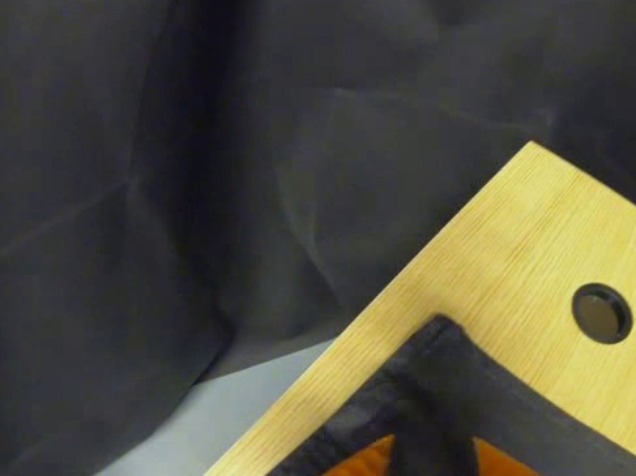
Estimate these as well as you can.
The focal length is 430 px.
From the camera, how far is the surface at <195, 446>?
About 93.3 centimetres
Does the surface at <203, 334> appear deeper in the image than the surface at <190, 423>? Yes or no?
No
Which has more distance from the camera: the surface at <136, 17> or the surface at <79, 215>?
The surface at <79, 215>
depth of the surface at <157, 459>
About 90.8 centimetres
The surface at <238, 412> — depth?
About 98.2 centimetres
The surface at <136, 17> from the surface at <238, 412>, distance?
About 98.4 centimetres
